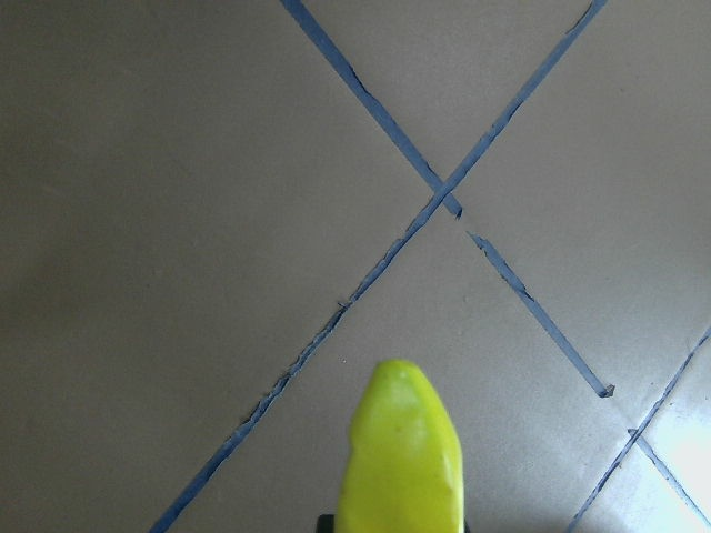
Prompt: distance camera point (x=236, y=234)
In mm, please. No need to be exact. Answer in a sentence.
Response: As far as I can tell, point (x=236, y=234) is 318 millimetres from the camera.

Prompt: distance camera point (x=227, y=237)
In mm, please. No need to be exact. Tell me briefly.
Response: The distance between the lens and point (x=227, y=237) is 316 millimetres.

Prompt: Length of the straight line joining point (x=622, y=233) and point (x=236, y=234), in mm? No need to be exact. Answer in a sentence.
Response: The actual distance between point (x=622, y=233) and point (x=236, y=234) is close to 363 millimetres.

Prompt: Distance of point (x=622, y=233) from the lens, in mm? No need to be exact. Tell me briefly.
Response: Looking through the camera, point (x=622, y=233) is about 483 millimetres away.

